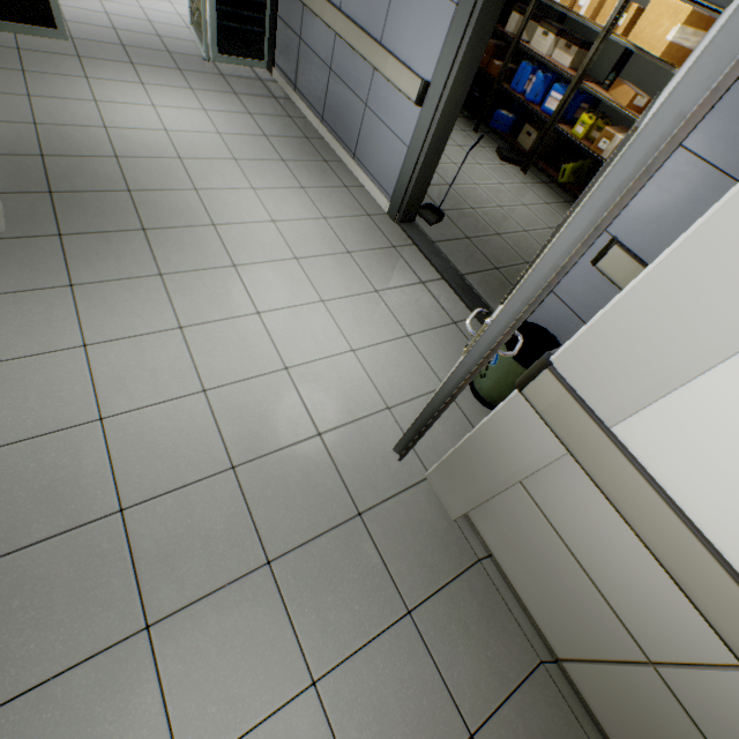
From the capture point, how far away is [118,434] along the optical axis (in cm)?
187

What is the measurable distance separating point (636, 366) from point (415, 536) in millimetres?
1378

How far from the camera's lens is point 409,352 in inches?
109

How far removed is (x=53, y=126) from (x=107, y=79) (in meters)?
1.20

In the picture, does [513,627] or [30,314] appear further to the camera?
[30,314]

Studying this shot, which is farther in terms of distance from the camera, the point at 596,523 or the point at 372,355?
the point at 372,355

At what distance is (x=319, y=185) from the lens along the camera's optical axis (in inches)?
150

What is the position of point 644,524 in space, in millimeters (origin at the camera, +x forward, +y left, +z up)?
(1172, -873, -493)

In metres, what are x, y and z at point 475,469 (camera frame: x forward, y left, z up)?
(1.81, -0.52, -0.49)

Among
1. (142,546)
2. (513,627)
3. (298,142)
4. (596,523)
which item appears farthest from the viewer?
(298,142)

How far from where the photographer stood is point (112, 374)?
2037 millimetres

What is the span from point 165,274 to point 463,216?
3.23 m

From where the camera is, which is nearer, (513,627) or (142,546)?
(142,546)

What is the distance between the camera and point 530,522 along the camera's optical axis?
5.40 ft

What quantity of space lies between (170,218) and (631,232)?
3.18 meters

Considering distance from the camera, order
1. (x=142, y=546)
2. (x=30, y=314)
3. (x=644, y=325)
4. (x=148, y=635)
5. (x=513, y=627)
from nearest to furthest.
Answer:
1. (x=644, y=325)
2. (x=148, y=635)
3. (x=142, y=546)
4. (x=513, y=627)
5. (x=30, y=314)

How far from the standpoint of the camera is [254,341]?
243 centimetres

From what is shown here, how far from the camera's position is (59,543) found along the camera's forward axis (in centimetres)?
155

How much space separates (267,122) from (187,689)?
16.5 ft

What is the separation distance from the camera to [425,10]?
112 inches

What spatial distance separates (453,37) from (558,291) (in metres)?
2.00

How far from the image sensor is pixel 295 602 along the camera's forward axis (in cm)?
166

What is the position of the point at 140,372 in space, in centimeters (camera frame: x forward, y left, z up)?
(209, 130, -2)
